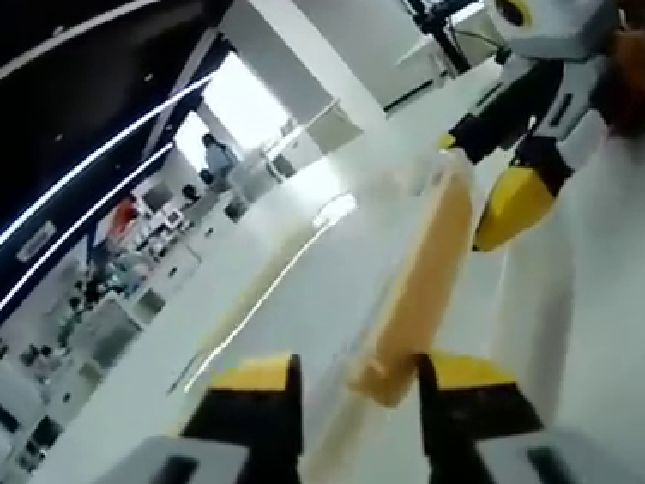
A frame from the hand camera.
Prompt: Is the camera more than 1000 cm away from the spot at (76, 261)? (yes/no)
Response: no

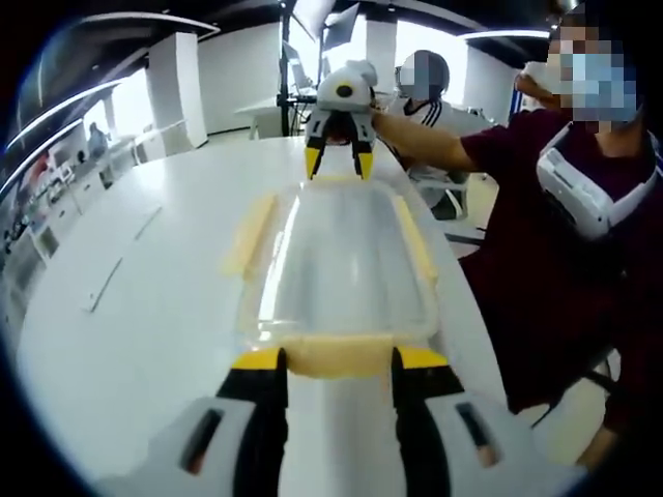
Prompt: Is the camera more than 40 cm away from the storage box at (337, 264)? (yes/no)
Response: no

